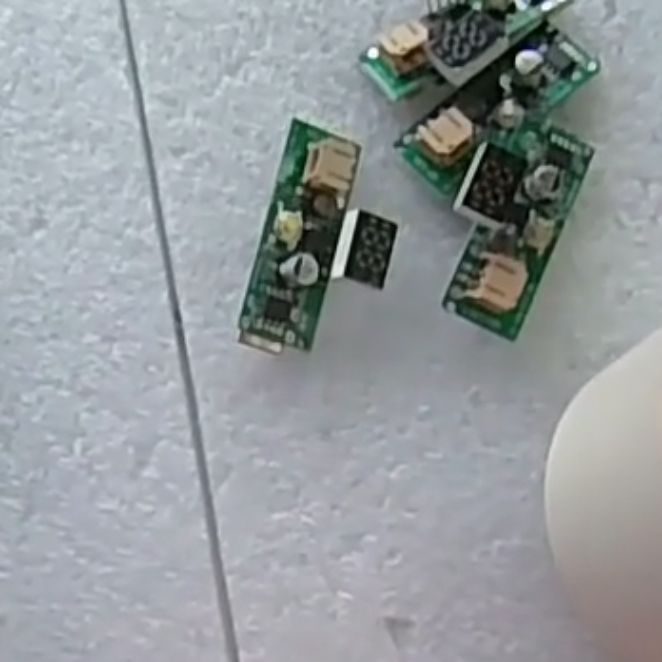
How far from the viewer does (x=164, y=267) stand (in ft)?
0.664

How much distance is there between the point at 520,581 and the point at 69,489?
0.249ft

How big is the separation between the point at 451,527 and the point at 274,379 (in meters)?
0.038

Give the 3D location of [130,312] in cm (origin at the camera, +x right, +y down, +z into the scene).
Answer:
(-3.5, -0.3, 20.1)

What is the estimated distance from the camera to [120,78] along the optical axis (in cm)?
20.8

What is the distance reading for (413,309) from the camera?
0.661 ft

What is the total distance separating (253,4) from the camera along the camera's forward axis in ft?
0.692

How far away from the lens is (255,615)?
192 mm

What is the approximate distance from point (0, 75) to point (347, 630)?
0.115m

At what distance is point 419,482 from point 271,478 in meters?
0.025

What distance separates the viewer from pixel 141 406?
19.9cm

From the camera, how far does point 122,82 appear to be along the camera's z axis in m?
0.208

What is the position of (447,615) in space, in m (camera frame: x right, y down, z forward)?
(0.019, 0.046, 0.192)

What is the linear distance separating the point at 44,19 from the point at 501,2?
0.084 metres

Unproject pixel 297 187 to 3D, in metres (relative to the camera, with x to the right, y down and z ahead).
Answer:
(-0.006, -0.025, 0.199)

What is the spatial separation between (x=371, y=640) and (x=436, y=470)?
2.9 cm

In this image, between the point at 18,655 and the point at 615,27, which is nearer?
the point at 18,655

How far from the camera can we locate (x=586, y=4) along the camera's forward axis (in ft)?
0.699

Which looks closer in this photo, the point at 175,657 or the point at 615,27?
the point at 175,657

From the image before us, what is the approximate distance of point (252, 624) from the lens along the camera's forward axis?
0.191 m
